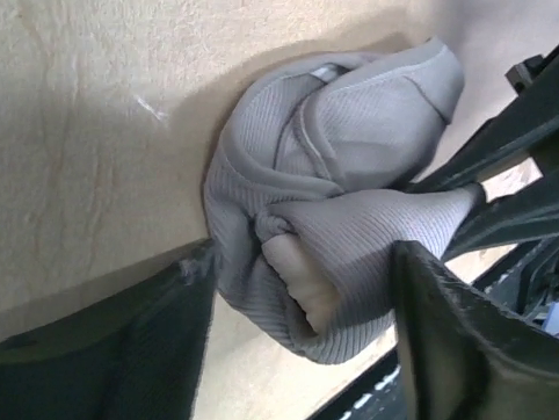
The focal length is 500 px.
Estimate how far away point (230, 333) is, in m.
0.170
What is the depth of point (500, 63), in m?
0.276
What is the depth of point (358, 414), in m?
0.263
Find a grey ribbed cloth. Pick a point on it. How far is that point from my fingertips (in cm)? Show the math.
Where the fingertips would meet: pixel (314, 251), depth: about 14.8 cm
Grey ribbed cloth: pixel (338, 121), depth: about 15.7 cm
Forward = object depth - fingertip depth = 15.7 - 14.8 = 0.9 cm
Right of the fingertips: about 0.7 cm
Down from the fingertips: about -3.9 cm
Straight-line distance = sqrt(forward^2 + right^2 + down^2) = sqrt(0.9^2 + 0.7^2 + (-3.9)^2) = 4.1 cm
